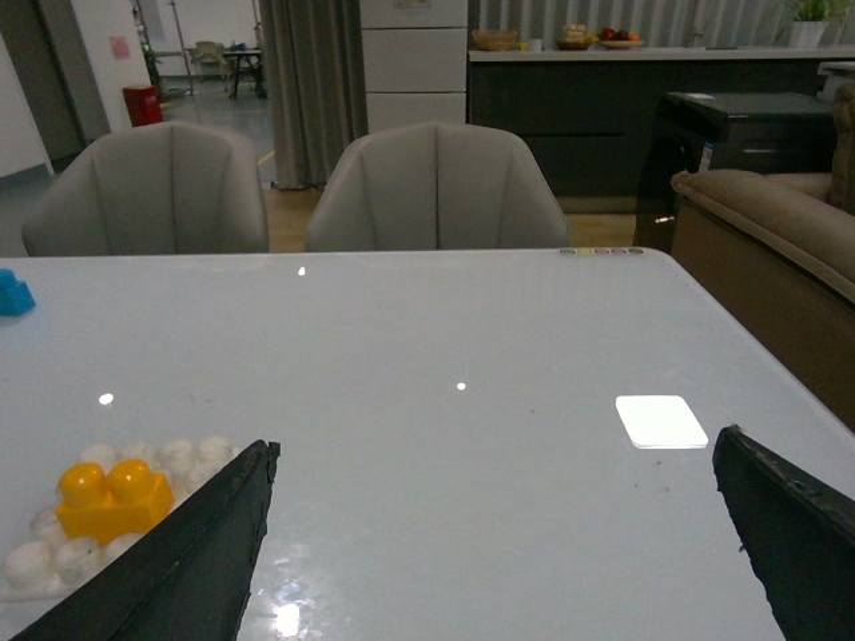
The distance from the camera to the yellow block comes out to 36.0 centimetres.
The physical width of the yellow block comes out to 4.5 centimetres.
